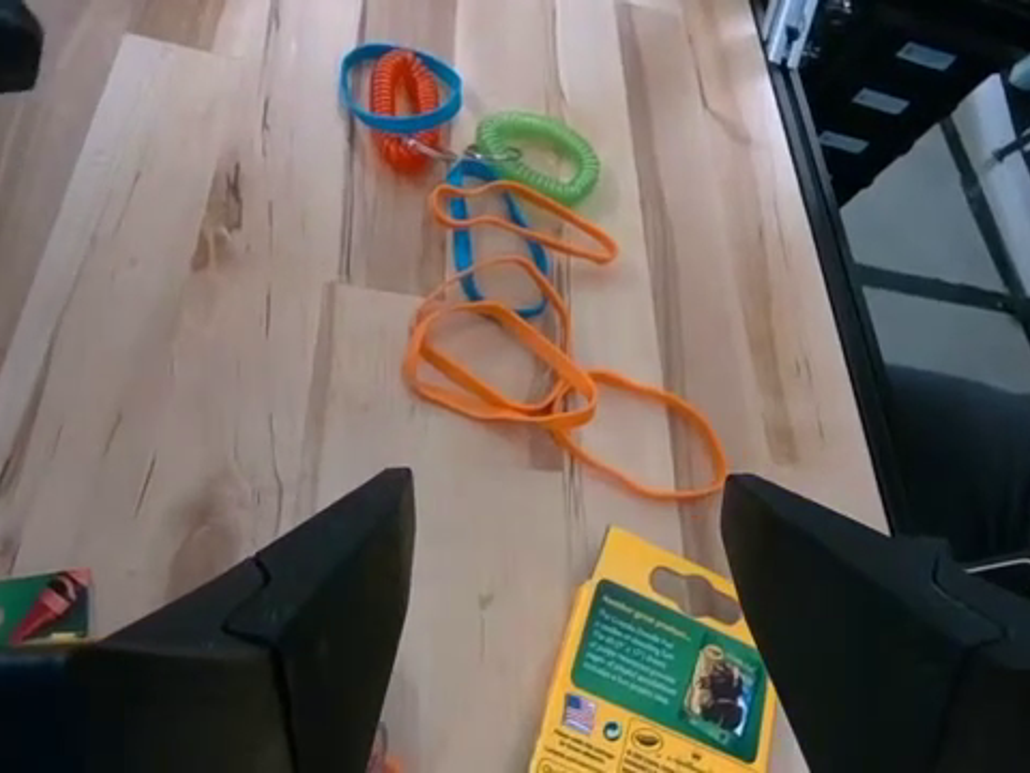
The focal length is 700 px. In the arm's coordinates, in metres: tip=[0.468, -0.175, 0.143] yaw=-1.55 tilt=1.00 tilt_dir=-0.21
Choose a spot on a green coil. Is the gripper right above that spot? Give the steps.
Green coil: at (509, 127)
Where the gripper would land: (409, 675)
Gap right in the image: about 0.017 m
Gap up in the image: about 0.218 m
Image right, in the arm's axes = (cos(yaw), sin(yaw)) = (cos(-1.55), sin(-1.55)) = (0.021, -1.000)
Image up, in the arm's axes = (-sin(yaw), cos(yaw)) = (1.000, 0.021)
Move = gap right * image right + gap up * image up = 0.017 * (0.021, -1.000) + 0.218 * (1.000, 0.021) = (0.218, -0.012) m
Target = tip + move = (0.468, -0.175) + (0.218, -0.012) = (0.686, -0.187) m
Length of the move = sqrt(0.218^2 + (-0.012)^2) = 0.218 m
Lined up (within 0.02 m)? 0.218 >= 0.02, so no
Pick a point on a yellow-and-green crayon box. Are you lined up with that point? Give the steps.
Yellow-and-green crayon box: at (661, 701)
Where the gripper would land: (409, 675)
Gap right in the image: about 0.074 m
Gap up in the image: about -0.004 m
Image right, in the arm's axes = (cos(yaw), sin(yaw)) = (cos(-1.55), sin(-1.55)) = (0.021, -1.000)
Image up, in the arm's axes = (-sin(yaw), cos(yaw)) = (1.000, 0.021)
Move = gap right * image right + gap up * image up = 0.074 * (0.021, -1.000) + (-0.004) * (1.000, 0.021) = (-0.002, -0.074) m
Target = tip + move = (0.468, -0.175) + (-0.002, -0.074) = (0.466, -0.249) m
Length of the move = sqrt((-0.002)^2 + (-0.074)^2) = 0.074 m
Lined up (within 0.02 m)? 0.074 >= 0.02, so no
